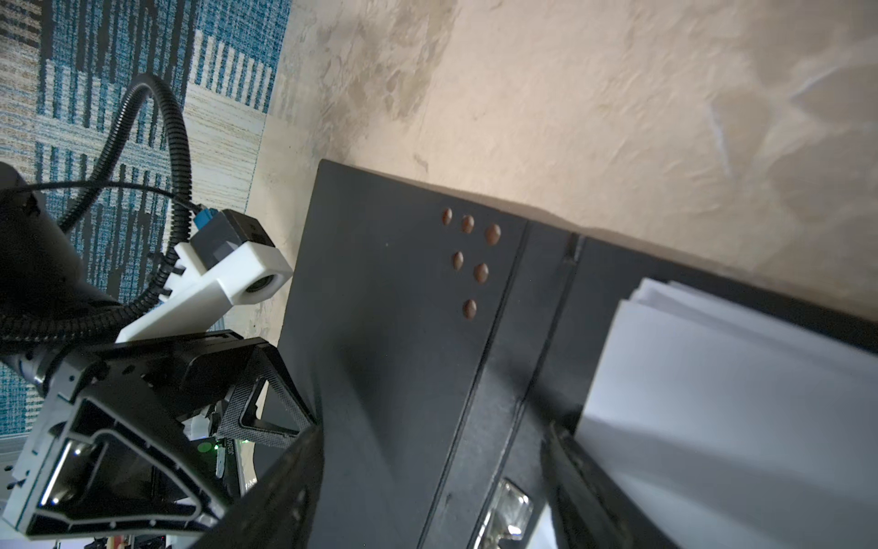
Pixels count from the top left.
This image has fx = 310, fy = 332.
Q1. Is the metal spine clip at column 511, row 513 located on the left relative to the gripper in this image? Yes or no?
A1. No

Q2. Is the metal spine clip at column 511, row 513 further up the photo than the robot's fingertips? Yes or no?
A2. No

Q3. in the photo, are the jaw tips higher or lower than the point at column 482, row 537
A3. Higher

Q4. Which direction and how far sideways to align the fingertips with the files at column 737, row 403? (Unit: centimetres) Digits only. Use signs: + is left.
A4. -7.0

